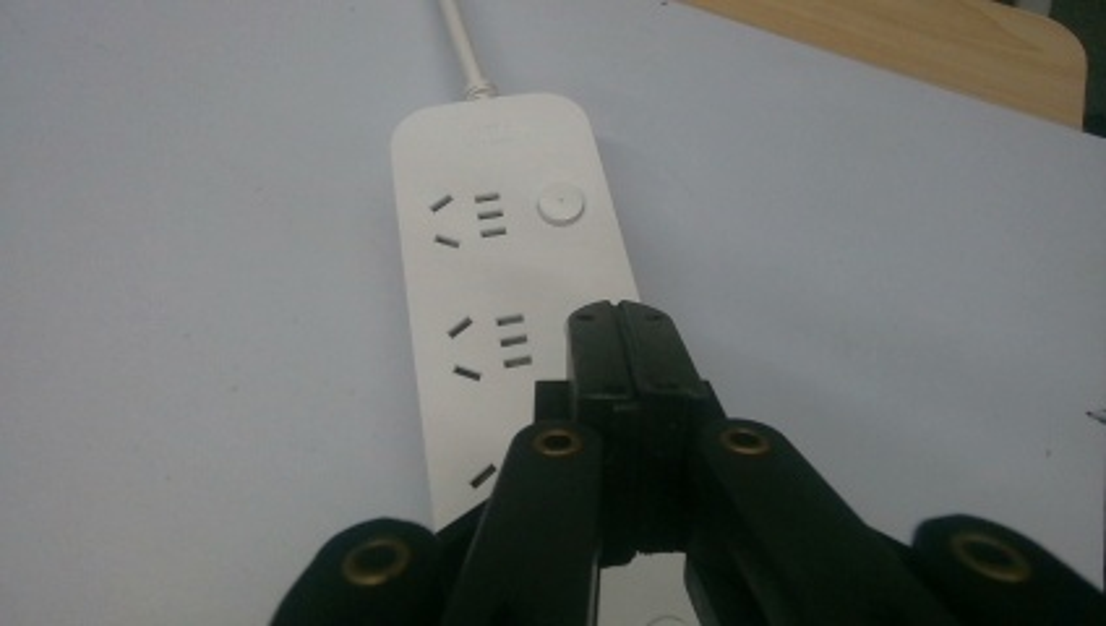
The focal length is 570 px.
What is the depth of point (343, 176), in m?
0.216
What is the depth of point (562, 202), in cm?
17.7
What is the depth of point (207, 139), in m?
0.220
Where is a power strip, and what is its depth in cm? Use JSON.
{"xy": [489, 262], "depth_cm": 16.9}
